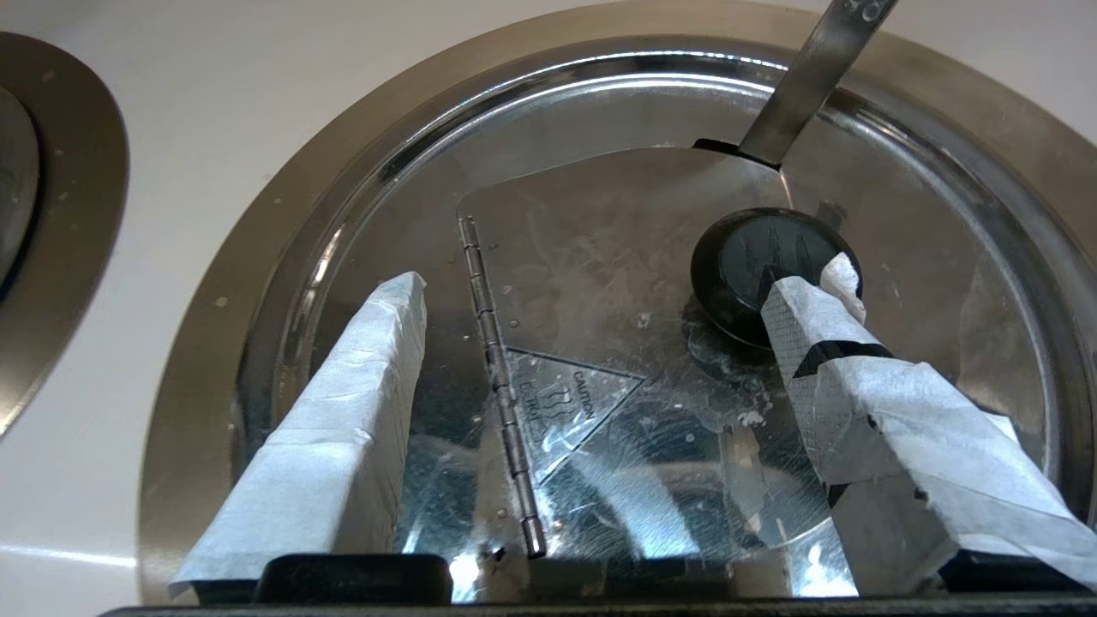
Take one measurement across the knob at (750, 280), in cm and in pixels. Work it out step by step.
Actual size ≈ 3.9 cm
Opposite edges: (703, 307), (836, 232)
Size in the image = √((836 − 703)² + (307 − 232)²) = 153 px
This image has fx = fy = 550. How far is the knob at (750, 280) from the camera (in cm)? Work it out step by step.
Distance = focal length × actual size ÷ size in the image = 550 × 3.9 ÷ 153 = 14.0 cm
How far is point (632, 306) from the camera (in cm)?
16.6
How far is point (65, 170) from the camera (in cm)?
22.2
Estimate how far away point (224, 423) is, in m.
0.159
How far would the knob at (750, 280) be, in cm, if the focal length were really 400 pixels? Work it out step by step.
Distance = focal length × actual size ÷ size in the image = 400 × 3.9 ÷ 153 = 10.2 cm
